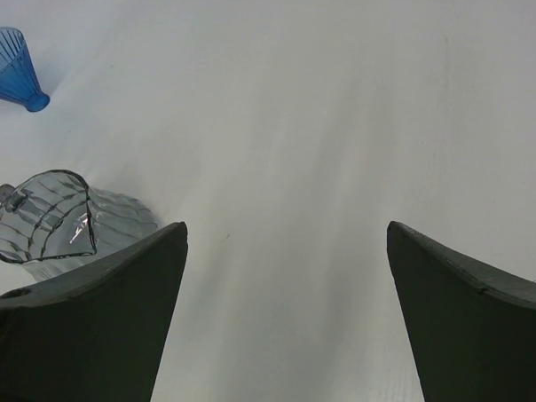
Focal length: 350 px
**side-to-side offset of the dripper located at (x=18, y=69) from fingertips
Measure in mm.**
310mm left

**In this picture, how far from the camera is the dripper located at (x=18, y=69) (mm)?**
396mm

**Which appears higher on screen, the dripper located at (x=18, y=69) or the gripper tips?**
The dripper located at (x=18, y=69)

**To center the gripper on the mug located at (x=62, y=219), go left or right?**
Left

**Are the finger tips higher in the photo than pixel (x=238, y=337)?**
Yes

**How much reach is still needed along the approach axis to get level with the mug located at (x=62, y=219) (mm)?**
99mm

